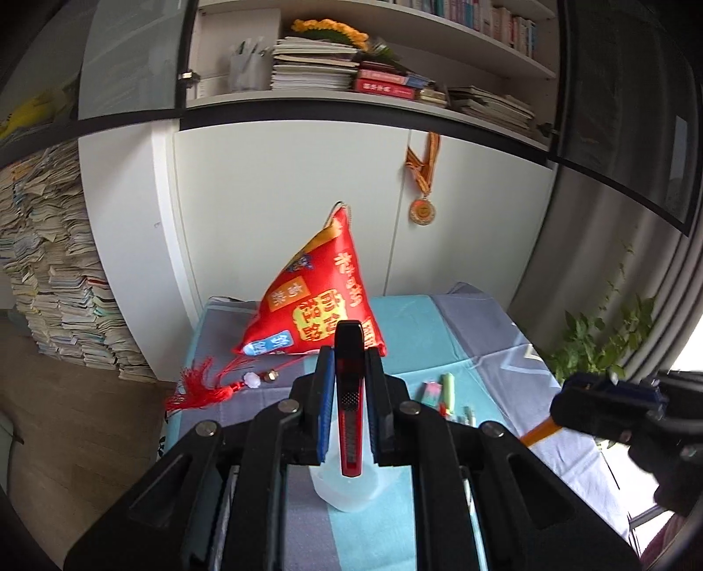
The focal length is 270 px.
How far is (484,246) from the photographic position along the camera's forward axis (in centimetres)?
73.6

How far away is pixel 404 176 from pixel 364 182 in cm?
9.4

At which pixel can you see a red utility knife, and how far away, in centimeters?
(350, 395), 11.6 centimeters

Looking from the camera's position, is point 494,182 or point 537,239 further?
point 537,239

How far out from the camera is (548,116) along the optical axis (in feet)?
1.81

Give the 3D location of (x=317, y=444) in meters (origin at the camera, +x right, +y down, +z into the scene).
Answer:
(-0.010, 0.045, 0.067)

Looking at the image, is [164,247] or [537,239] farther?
[537,239]

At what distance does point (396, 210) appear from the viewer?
0.62 m

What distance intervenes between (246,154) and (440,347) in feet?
1.71

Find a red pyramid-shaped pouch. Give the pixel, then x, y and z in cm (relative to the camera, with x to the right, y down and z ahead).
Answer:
(321,308), at (-3.6, 2.5, 30.8)

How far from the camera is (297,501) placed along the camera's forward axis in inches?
8.00

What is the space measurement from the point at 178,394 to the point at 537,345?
1056mm

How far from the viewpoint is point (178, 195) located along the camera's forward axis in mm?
488

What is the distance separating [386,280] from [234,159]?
49.3 centimetres

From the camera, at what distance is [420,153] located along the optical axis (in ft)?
1.80

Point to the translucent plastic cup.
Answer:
(347,492)

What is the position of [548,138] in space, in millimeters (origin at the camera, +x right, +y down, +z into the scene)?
(617, -466, 583)

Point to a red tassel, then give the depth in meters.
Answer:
(198, 389), 0.291 meters

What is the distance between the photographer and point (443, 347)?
0.41m

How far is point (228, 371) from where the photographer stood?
32.8cm

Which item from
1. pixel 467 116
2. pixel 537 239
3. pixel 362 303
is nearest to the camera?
pixel 362 303
